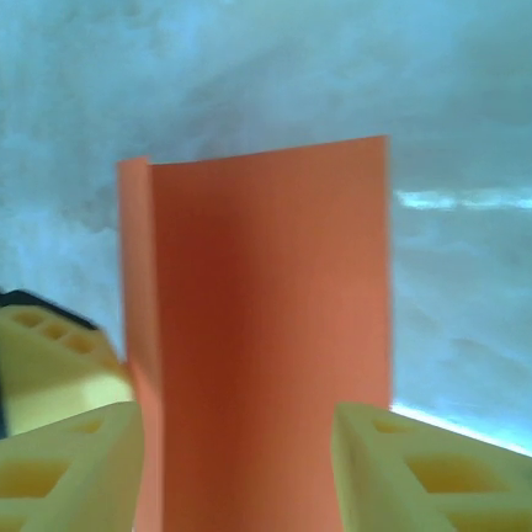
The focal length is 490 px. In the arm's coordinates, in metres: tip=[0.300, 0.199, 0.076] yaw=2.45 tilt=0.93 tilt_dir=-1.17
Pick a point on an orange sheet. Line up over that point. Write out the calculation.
Orange sheet: at (255, 254)
Where the gripper would land: (413, 357)
Gap right in the image ~ -0.058 m
Gap up in the image ~ 0.026 m
Image right, in the arm's axes = (cos(yaw), sin(yaw)) = (cos(2.45), sin(2.45)) = (-0.770, 0.638)
Image up, in the arm's axes = (-sin(yaw), cos(yaw)) = (-0.638, -0.770)
Move = gap right * image right + gap up * image up = -0.058 * (-0.770, 0.638) + 0.026 * (-0.638, -0.770) = (0.028, -0.057) m
Goal = tip + move = (0.300, 0.199) + (0.028, -0.057) = (0.328, 0.142) m
Distance to move = sqrt(0.028**2 + (-0.057)**2) = 0.064 m
Lined up before moving (within 0.02 m)? 0.064 >= 0.02, so no
